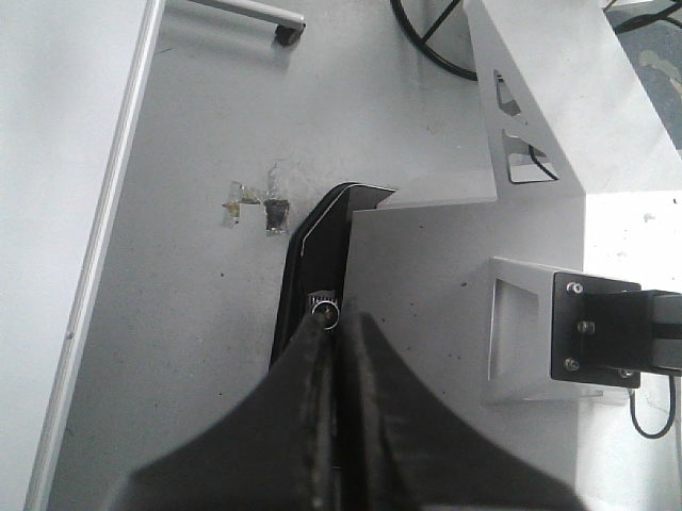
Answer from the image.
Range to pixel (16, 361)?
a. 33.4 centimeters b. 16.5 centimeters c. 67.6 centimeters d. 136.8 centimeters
a. 33.4 centimeters
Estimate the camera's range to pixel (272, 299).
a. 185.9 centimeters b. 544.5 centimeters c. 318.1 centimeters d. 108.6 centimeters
d. 108.6 centimeters
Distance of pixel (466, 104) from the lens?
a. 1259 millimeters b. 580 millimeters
a. 1259 millimeters
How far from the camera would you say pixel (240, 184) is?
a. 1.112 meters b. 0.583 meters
a. 1.112 meters
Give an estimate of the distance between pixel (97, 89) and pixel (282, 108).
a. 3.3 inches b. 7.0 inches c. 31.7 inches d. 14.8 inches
c. 31.7 inches
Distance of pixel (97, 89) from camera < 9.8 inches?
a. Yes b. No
b. No
